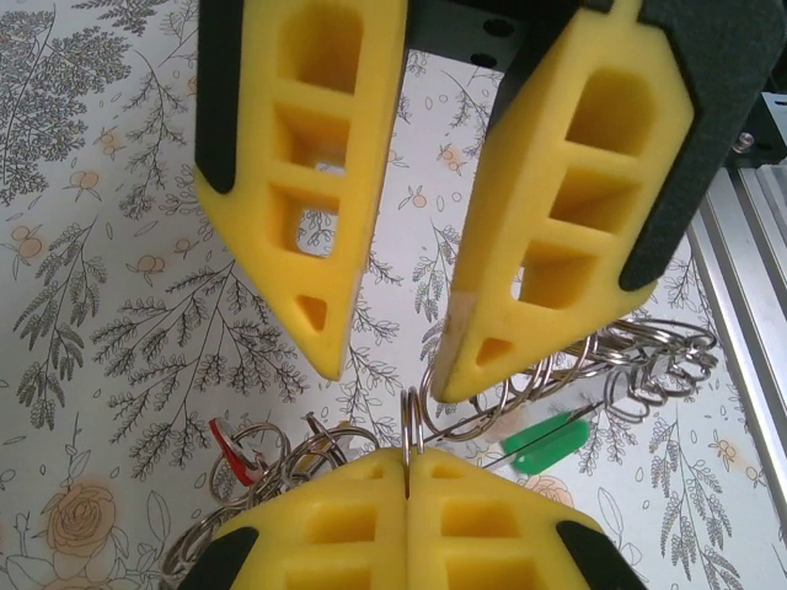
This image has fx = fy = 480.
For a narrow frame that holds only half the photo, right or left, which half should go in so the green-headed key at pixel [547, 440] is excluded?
Left.
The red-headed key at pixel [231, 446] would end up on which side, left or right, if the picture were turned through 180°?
Right.
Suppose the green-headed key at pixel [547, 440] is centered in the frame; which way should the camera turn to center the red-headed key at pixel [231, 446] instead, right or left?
Left.
